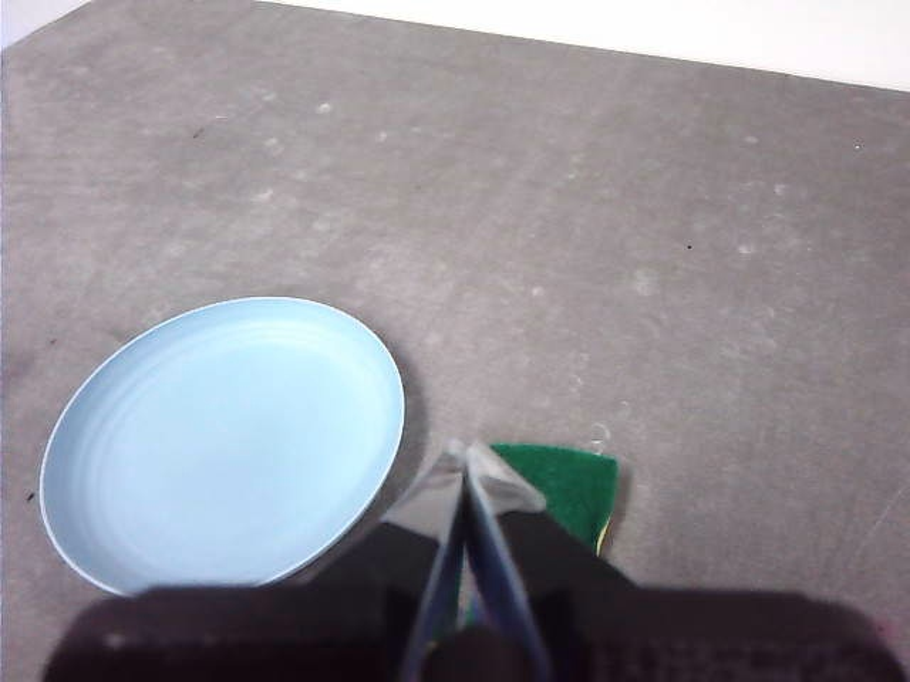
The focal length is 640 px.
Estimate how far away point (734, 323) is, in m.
0.423
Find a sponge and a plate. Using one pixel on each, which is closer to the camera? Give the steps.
Sponge: at (568, 488), depth ≈ 31.7 cm
Plate: at (221, 442), depth ≈ 37.1 cm
Compare the depths: 31.7 < 37.1
Closer to the camera: sponge
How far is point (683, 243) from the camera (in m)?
0.474
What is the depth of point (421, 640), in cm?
8.2
